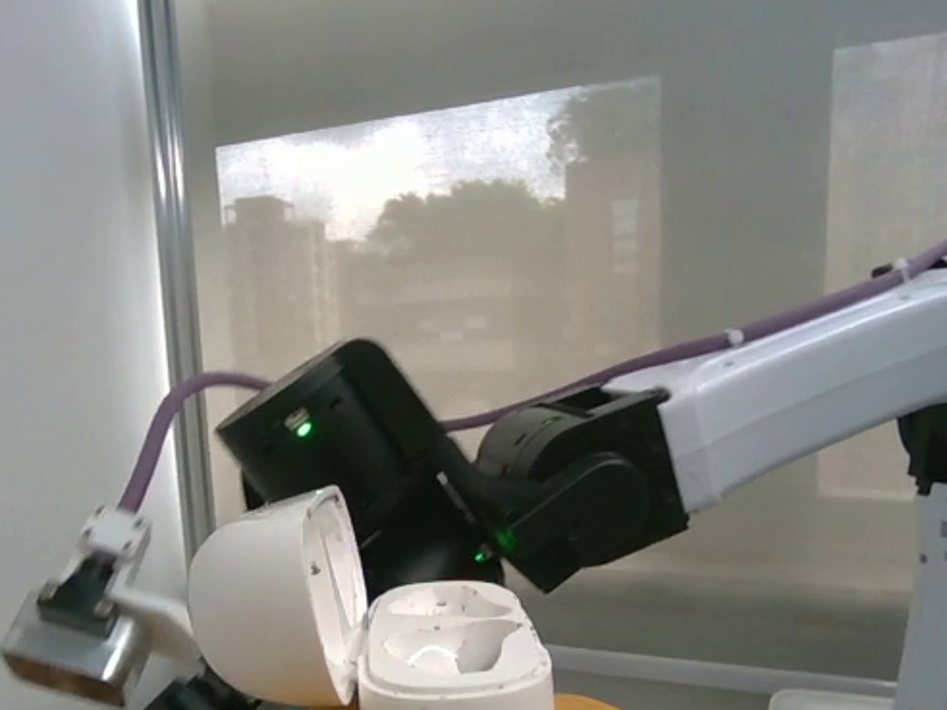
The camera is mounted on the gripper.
Measured side to side, is the lid seen at (276, 583) larger than 0.01 m? Write 1 for yes and 0 for no.
1
How far is the charging case seen at (444, 662) from where the picture was taken in metres?
The depth is 0.075 m.
Quick one: depth of the lid seen at (276, 583) in metres?
Looks like 0.075 m.
If I drew a straight line from the lid seen at (276, 583) to the charging case seen at (444, 662), how long would it be in metres?
That's roughly 0.018 m.
